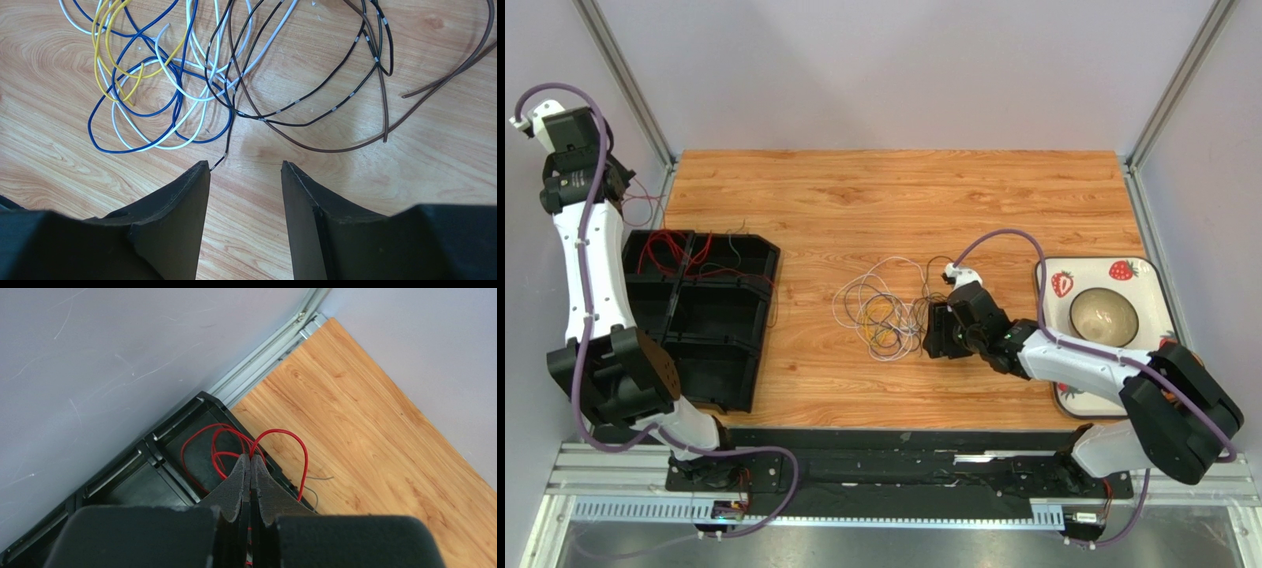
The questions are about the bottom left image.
The photo places the black tray at (x=134, y=469) at a depth of 0.393 metres.
The z-distance from the camera to the point at (x=191, y=465) is 0.422 metres.
Seen from the camera, the point at (x=50, y=418) lies at a depth of 0.187 metres.
Relative to the camera, the point at (x=15, y=472) sits at a depth of 0.209 metres.
In camera coordinates, the point at (x=102, y=533) has a depth of 0.031 metres.
